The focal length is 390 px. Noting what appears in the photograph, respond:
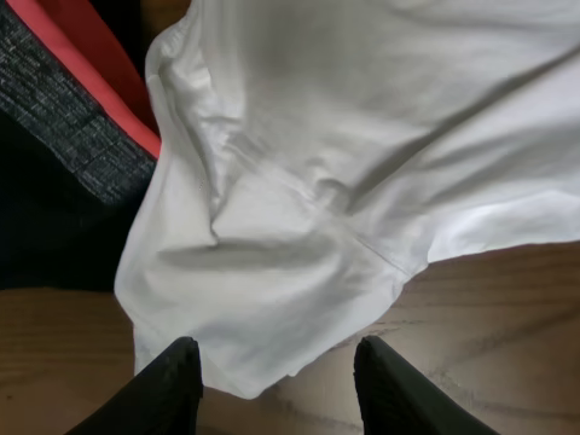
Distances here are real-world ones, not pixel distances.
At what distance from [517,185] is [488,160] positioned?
20mm

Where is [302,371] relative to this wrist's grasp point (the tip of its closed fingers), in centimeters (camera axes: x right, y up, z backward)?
(1.2, -6.8, -16.5)

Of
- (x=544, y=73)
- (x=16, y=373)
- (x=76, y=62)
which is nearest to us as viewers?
(x=76, y=62)

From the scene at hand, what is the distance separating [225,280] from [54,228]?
0.09m

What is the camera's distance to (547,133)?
21.5cm

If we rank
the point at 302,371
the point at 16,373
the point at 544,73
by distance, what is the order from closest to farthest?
the point at 544,73 → the point at 302,371 → the point at 16,373

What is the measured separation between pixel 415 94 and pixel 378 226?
2.98 inches

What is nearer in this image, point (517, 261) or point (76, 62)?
point (76, 62)

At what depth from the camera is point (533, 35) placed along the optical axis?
0.690 ft

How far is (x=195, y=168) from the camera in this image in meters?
0.21

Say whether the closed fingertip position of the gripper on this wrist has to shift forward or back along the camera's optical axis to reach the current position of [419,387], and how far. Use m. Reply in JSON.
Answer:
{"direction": "back", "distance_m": 0.027}

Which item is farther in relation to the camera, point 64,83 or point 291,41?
point 291,41

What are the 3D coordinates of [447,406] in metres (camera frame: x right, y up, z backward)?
(0.025, -0.030, -0.062)

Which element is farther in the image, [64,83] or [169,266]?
[169,266]

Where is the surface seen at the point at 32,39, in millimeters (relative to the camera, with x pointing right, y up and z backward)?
(-106, 73, -156)

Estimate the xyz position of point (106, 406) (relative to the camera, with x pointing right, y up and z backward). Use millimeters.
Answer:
(-29, -30, -61)

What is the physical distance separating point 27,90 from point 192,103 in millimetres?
76

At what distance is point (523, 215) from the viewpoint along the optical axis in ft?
0.72

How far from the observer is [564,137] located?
0.21 m

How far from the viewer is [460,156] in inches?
8.54

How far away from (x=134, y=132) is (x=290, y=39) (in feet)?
0.33

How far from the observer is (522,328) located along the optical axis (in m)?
0.24

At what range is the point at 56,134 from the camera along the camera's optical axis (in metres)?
0.18

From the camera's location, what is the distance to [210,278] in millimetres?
224

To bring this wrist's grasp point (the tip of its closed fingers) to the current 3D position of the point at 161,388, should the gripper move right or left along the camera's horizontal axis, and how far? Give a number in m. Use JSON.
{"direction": "left", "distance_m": 0.019}

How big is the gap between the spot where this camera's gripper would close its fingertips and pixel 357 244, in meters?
0.14

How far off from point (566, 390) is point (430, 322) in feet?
0.30
